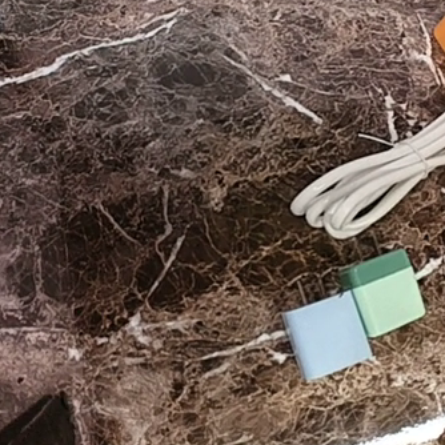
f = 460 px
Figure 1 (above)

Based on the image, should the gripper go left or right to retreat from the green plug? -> Left.
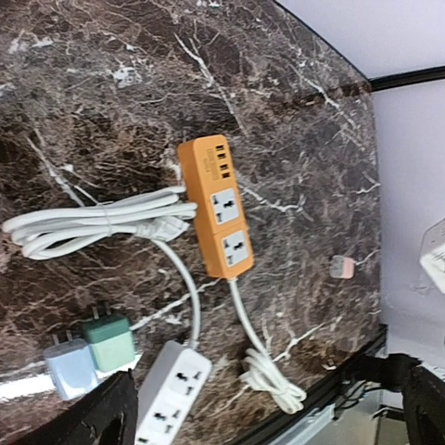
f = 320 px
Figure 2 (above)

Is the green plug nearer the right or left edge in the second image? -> Left.
